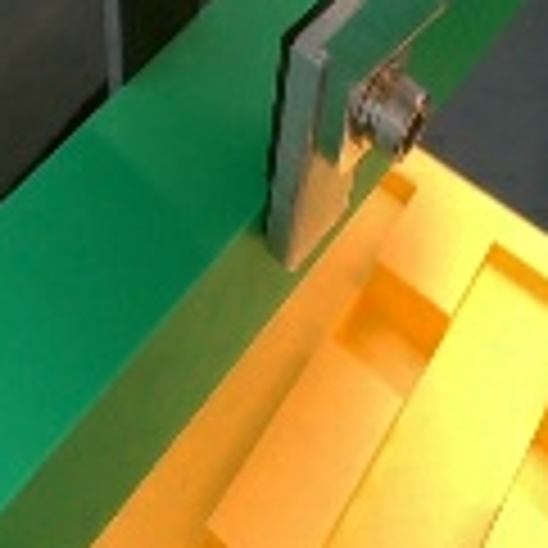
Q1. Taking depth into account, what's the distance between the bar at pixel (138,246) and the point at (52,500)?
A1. 3.6 centimetres

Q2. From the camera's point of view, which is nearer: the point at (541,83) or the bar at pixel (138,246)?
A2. the bar at pixel (138,246)

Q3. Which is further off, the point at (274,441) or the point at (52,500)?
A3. the point at (274,441)

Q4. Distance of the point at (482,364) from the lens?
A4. 27.5 centimetres

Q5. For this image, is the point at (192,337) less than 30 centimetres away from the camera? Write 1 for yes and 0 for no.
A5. 1

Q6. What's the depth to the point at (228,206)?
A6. 13.2 centimetres

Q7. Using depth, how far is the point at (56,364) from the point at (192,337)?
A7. 2.7 centimetres

